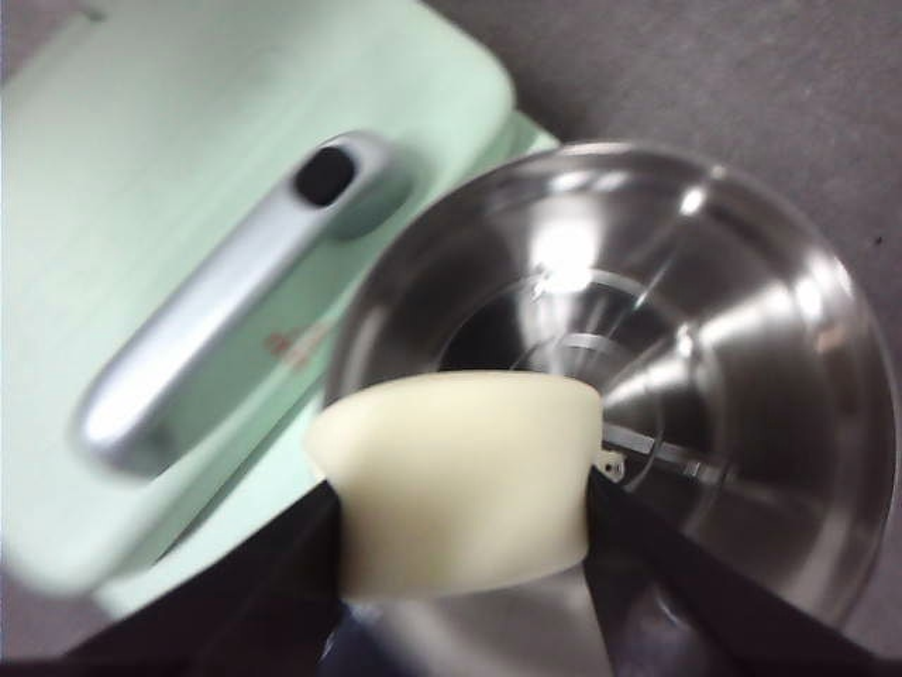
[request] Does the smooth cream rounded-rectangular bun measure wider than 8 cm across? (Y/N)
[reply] N
